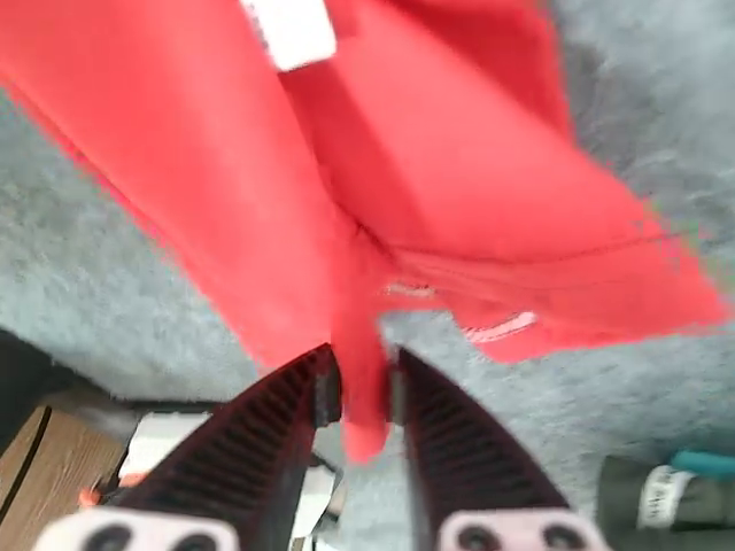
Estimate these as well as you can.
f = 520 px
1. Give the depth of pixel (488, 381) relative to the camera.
197 millimetres
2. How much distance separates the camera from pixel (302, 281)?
166 millimetres
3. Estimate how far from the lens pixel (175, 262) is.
180 millimetres
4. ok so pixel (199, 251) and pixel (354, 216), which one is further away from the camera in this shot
pixel (199, 251)
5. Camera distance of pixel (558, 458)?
226 millimetres
